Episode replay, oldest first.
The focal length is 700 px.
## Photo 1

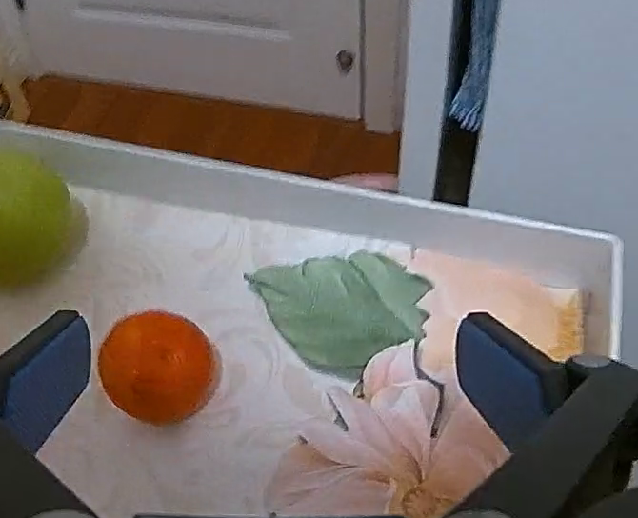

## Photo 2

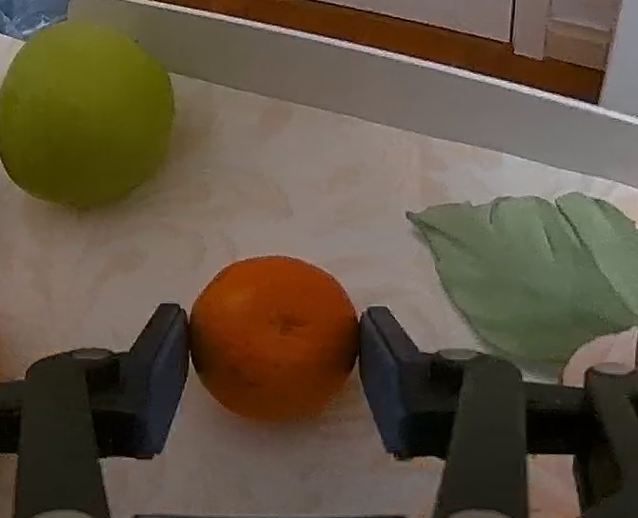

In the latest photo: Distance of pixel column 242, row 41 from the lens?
By my estimate, pixel column 242, row 41 is 20.2 cm from the camera.
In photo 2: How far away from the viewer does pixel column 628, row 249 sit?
Pixel column 628, row 249 appears at a camera distance of 17.3 cm.
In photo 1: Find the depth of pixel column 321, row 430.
The z-distance from the camera to pixel column 321, row 430 is 24.3 cm.
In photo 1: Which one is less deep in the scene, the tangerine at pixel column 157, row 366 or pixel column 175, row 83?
Depth-wise, of the tangerine at pixel column 157, row 366 and pixel column 175, row 83, the nearer is the tangerine at pixel column 157, row 366.
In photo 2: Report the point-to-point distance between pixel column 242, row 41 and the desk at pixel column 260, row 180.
Straight-line distance, pixel column 242, row 41 to the desk at pixel column 260, row 180: 4.2 cm.
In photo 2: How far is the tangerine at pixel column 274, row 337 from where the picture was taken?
The tangerine at pixel column 274, row 337 sits 13.6 cm from the camera.
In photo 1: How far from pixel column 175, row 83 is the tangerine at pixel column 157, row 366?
distance from the tangerine at pixel column 157, row 366 to pixel column 175, row 83 is roughly 133.1 cm
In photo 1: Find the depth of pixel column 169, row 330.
Pixel column 169, row 330 sits 23.5 cm from the camera.
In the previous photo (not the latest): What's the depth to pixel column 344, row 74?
The depth of pixel column 344, row 74 is 133.4 cm.
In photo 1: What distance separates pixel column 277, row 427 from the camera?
By my estimate, pixel column 277, row 427 is 24.4 cm from the camera.
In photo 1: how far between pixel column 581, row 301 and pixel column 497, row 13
Going straight from pixel column 581, row 301 to pixel column 497, row 13 covers 12.0 cm.
